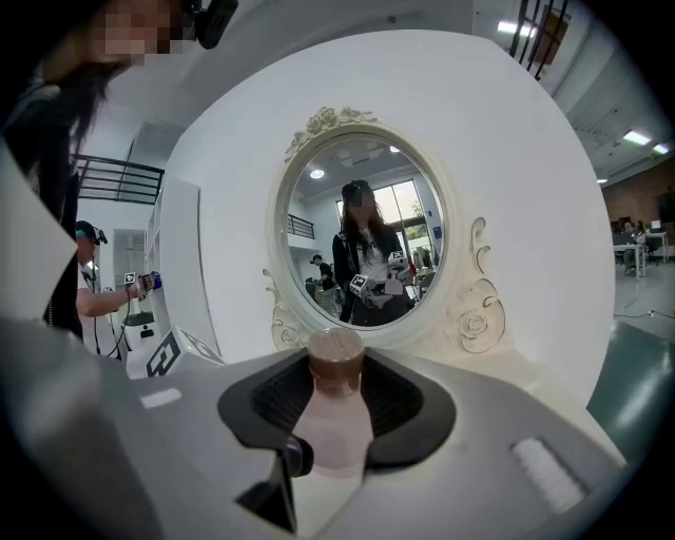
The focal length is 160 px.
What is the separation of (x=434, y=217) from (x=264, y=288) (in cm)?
54.9

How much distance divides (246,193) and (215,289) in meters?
0.547

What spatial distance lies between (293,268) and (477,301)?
0.488 meters

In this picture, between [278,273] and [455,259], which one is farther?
[278,273]

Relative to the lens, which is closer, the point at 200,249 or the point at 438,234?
the point at 438,234

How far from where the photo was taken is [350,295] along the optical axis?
425 mm

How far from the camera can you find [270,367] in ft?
0.243

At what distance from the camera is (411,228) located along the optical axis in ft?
1.160

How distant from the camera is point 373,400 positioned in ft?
0.272

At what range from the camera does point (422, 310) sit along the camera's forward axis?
0.324 meters

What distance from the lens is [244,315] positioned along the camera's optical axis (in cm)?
61.1

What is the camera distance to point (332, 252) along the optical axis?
443 mm

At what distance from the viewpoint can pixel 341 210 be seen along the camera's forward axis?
426mm

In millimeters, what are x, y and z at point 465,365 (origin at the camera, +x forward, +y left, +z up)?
(281, -302, -228)

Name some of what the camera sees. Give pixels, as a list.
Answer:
- small bottle (335, 427)

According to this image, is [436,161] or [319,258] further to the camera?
[319,258]

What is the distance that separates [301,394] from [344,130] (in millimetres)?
561

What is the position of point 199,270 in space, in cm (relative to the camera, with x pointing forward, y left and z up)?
(82.0, 86.7, -1.1)
